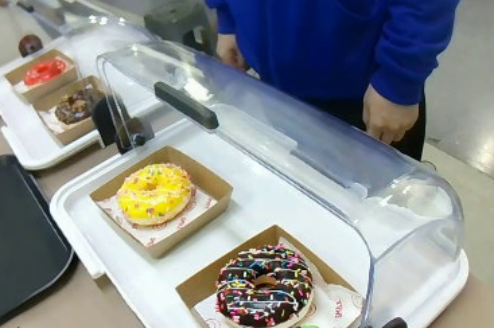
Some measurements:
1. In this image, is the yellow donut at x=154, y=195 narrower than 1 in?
no
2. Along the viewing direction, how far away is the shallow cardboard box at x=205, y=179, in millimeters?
598 mm or so.
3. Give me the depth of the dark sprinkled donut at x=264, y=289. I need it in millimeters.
It's roughly 443 mm from the lens.
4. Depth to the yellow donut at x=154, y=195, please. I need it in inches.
Its depth is about 22.9 in.
